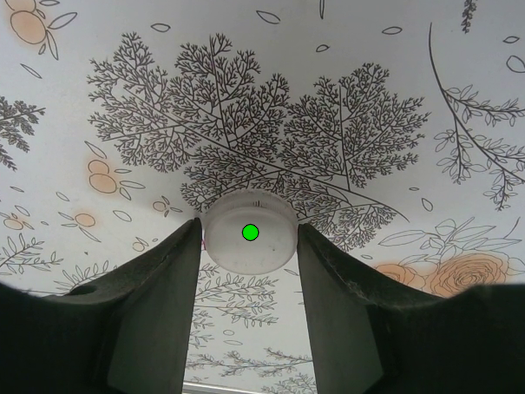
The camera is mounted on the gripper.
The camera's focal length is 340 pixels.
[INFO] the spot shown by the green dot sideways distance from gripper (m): right by 0.001
